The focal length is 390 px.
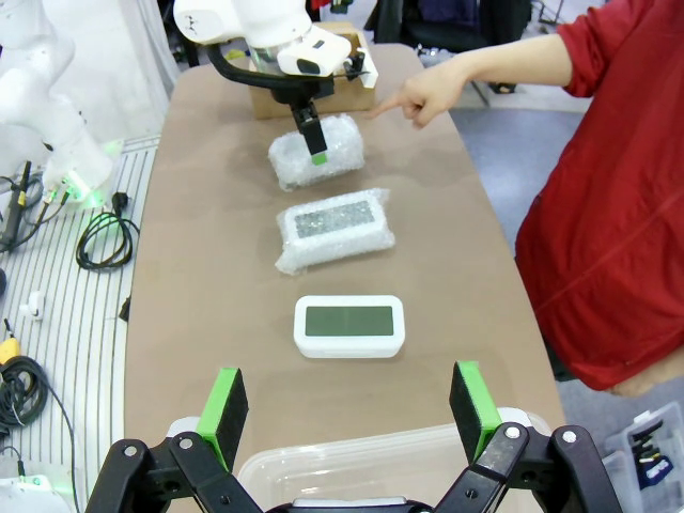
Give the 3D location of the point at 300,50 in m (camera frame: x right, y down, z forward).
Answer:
(-0.051, -0.262, 0.425)

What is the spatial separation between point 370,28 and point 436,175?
207.0 centimetres

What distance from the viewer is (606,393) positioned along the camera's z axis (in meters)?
1.313

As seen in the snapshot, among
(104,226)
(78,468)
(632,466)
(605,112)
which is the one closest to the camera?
(605,112)

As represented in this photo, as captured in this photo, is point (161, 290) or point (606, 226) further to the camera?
point (161, 290)

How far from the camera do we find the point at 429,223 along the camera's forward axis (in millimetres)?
606

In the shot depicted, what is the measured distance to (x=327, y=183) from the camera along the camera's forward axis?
64.9 centimetres

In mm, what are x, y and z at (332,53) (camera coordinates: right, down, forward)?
(-12, -261, 434)

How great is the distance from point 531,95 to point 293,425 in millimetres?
2637

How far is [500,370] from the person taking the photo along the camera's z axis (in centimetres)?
48.5

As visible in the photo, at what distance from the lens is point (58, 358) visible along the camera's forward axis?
621mm

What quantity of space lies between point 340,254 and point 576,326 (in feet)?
1.370

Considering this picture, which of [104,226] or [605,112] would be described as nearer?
[605,112]

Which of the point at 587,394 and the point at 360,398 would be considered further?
the point at 587,394

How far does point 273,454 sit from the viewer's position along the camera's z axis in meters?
0.347

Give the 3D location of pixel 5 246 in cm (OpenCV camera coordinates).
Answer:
(-85.4, -4.8, 71.9)

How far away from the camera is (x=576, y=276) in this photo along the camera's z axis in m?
0.546

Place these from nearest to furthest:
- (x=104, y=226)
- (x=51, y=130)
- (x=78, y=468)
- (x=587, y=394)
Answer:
1. (x=78, y=468)
2. (x=51, y=130)
3. (x=104, y=226)
4. (x=587, y=394)

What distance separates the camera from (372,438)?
35.6cm

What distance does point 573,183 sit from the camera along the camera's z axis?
1.769 feet

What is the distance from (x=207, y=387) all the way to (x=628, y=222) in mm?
615

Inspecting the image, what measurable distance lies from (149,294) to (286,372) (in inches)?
9.83

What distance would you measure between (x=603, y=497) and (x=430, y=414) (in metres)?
0.419
